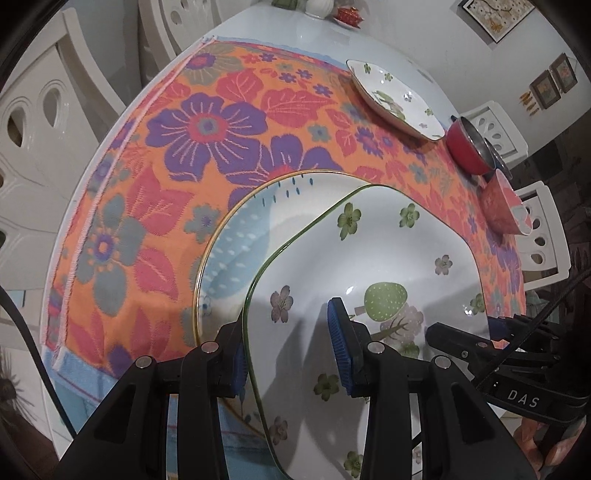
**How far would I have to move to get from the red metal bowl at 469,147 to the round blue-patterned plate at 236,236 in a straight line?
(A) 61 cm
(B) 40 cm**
(B)

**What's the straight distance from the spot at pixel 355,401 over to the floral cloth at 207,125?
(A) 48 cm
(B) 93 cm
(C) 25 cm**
(C)

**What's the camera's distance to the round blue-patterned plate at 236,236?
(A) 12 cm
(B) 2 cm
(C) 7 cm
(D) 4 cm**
(A)

